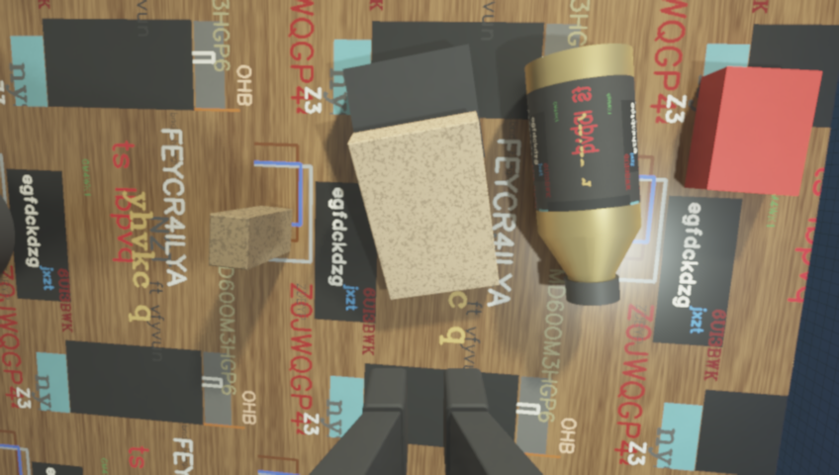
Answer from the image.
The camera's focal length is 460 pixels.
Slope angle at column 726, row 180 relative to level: 0 deg
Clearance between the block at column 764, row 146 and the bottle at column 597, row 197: 4 cm
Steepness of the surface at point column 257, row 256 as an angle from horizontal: 90 deg
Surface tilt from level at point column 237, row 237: 0 deg
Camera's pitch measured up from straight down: 10 deg
